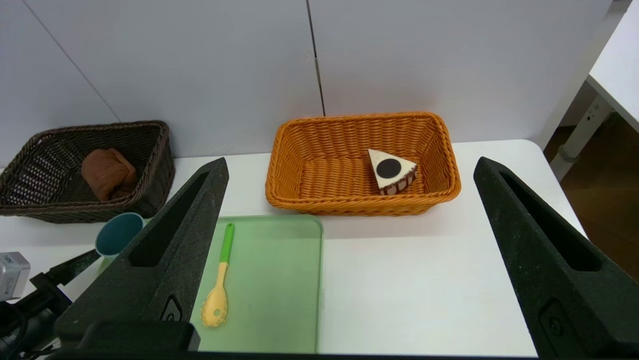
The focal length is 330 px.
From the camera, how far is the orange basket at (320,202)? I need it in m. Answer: 0.483 meters.
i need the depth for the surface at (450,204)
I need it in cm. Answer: 55.6 centimeters.
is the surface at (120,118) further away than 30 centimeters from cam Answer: Yes.
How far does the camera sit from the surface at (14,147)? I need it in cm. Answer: 70.6 centimeters.
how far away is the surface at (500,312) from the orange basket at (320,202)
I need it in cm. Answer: 28.9 centimeters.
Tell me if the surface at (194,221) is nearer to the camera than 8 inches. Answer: Yes.
